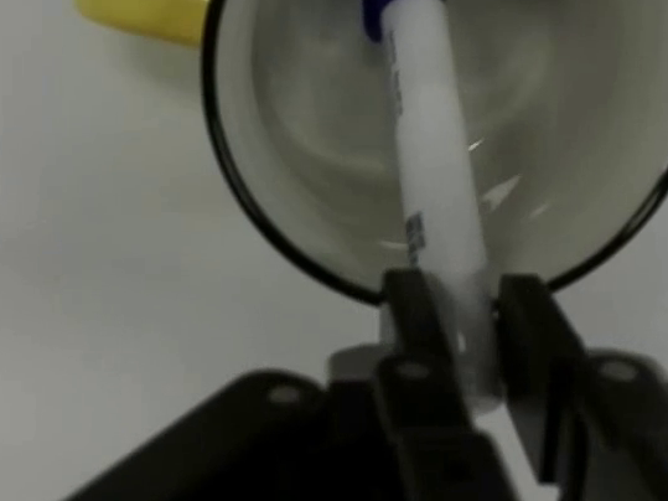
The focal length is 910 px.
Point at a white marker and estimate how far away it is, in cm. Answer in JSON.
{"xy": [436, 124], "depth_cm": 19.1}
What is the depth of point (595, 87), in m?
0.209
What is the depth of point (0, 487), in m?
0.287
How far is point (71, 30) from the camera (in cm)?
24.7
